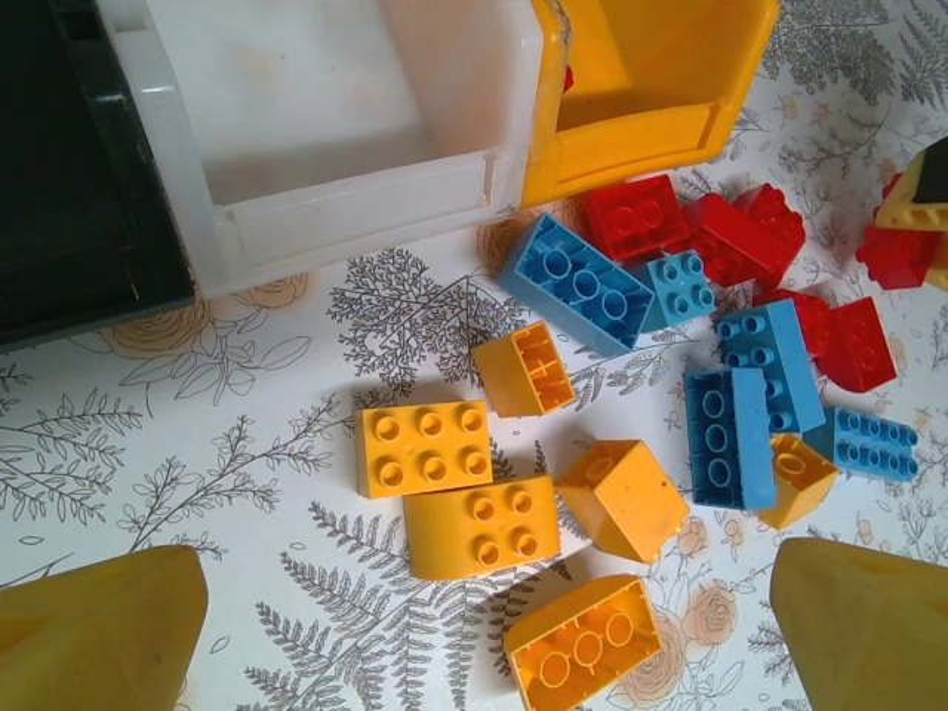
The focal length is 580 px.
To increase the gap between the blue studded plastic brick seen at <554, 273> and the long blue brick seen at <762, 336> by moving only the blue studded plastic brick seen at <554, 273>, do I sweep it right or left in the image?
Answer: left
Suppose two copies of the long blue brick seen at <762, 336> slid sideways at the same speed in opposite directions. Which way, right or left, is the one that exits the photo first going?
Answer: right
